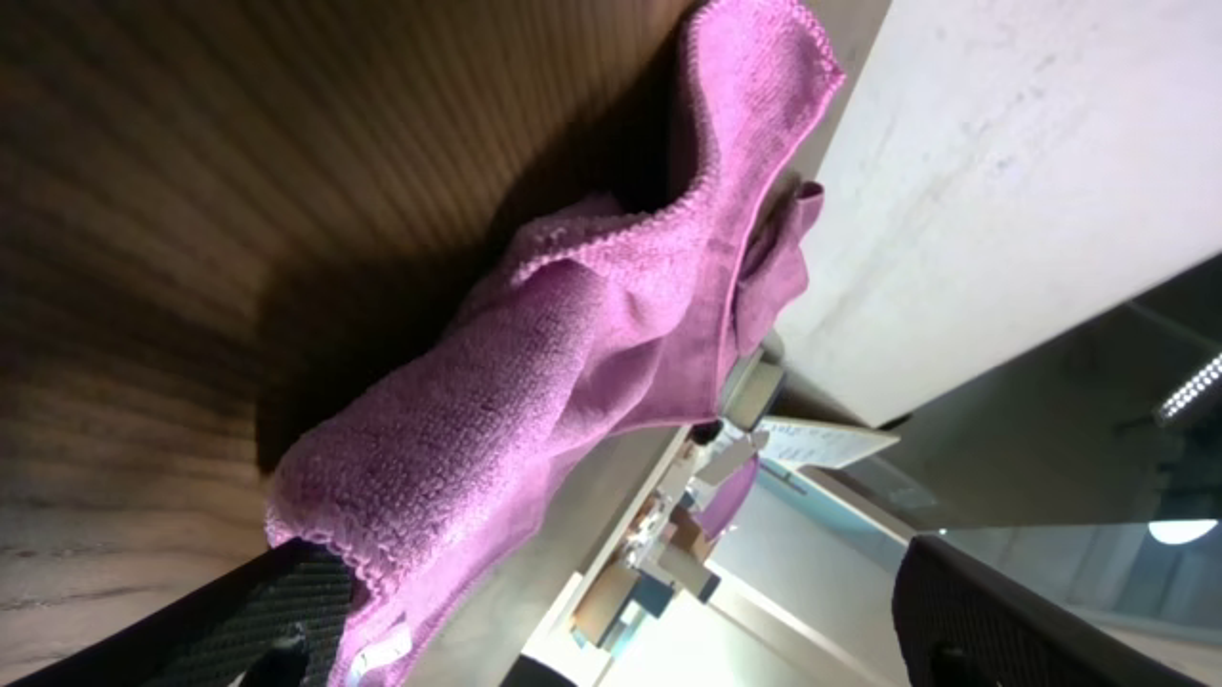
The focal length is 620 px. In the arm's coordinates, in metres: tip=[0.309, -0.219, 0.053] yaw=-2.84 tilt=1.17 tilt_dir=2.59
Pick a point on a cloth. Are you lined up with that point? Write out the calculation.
Cloth: at (583, 353)
Where the gripper would land, going straight down: (411, 427)
Gap right in the picture ≈ 0.035 m
Gap up in the picture ≈ -0.034 m (measured parallel to the ground, though from here the point appears above the landing spot)
Picture right, in the arm's axes = (cos(yaw), sin(yaw)) = (cos(-2.84), sin(-2.84)) = (-0.955, -0.297)
Picture up, in the arm's axes = (-sin(yaw), cos(yaw)) = (0.297, -0.955)
Move = gap right * picture right + gap up * picture up = 0.035 * (-0.955, -0.297) + (-0.034) * (0.297, -0.955) = (-0.044, 0.022) m
Target = tip + move = (0.309, -0.219) + (-0.044, 0.022) = (0.265, -0.197) m
Distance to move = sqrt((-0.044)^2 + 0.022^2) = 0.049 m
Lined up (within 0.02 m)? 0.049 >= 0.02, so no
